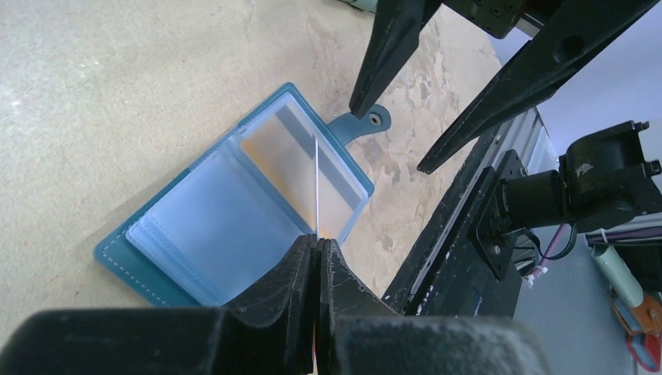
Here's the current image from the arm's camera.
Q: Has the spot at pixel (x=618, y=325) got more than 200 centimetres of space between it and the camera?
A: no
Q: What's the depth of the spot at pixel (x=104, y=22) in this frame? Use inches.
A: The camera is 6.6 inches from the spot at pixel (x=104, y=22).
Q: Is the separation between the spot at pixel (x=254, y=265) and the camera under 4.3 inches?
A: no
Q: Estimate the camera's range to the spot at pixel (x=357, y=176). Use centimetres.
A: 25.6 centimetres, roughly.
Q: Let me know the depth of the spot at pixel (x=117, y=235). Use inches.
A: Estimated at 5.6 inches.
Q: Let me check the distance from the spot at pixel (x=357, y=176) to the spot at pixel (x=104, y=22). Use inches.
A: Just about 6.9 inches.
